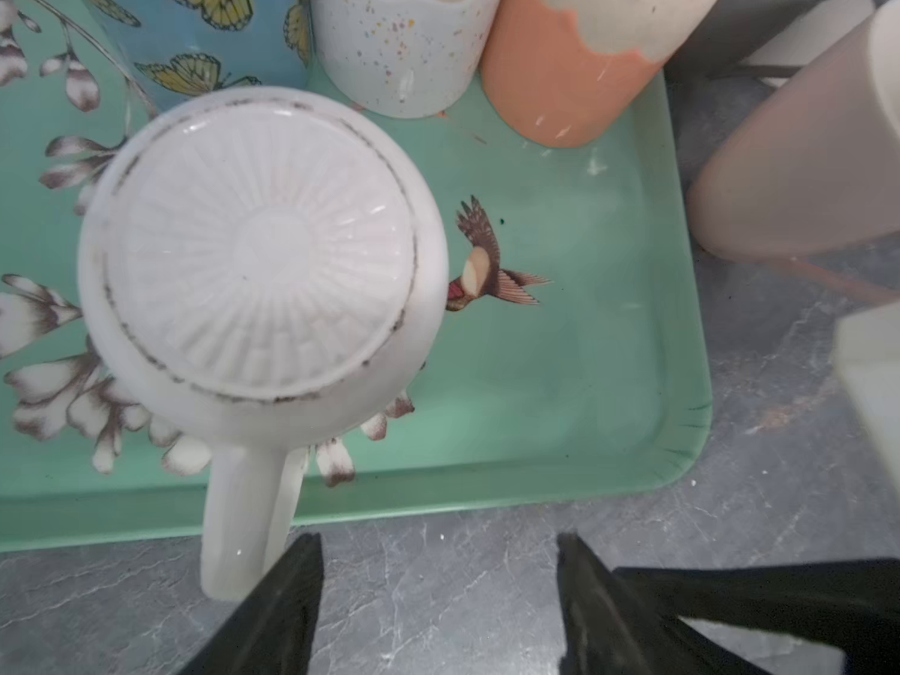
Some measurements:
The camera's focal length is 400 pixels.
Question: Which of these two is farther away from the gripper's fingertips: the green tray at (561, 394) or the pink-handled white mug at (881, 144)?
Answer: the pink-handled white mug

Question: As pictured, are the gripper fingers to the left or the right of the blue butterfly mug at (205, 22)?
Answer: right

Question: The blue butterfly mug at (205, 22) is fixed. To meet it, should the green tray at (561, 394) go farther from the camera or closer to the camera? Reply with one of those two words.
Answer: closer

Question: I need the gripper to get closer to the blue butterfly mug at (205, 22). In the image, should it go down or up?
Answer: up

